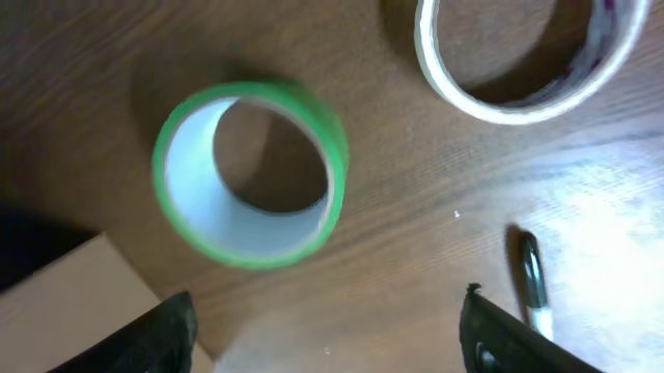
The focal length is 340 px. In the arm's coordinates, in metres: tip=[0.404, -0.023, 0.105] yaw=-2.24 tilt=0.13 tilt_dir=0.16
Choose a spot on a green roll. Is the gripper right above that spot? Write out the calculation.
Green roll: at (254, 238)
Going straight down, the gripper lands at: (348, 181)
Error right in the picture ≈ -0.049 m
Error up in the picture ≈ -0.026 m
Picture right, in the arm's axes = (cos(yaw), sin(yaw)) = (cos(-2.24), sin(-2.24)) = (-0.620, -0.784)
Picture up, in the arm's axes = (-sin(yaw), cos(yaw)) = (0.784, -0.620)
Move = error right × picture right + error up × picture up = -0.049 × (-0.620, -0.784) + (-0.026) × (0.784, -0.620) = (0.010, 0.055) m
New position = tip + move = (0.404, -0.023) + (0.010, 0.055) = (0.414, 0.032) m
Distance to move = √(0.010² + 0.055²) = 0.056 m
Lined up (within 0.02 m)? 0.056 ≥ 0.02, so no
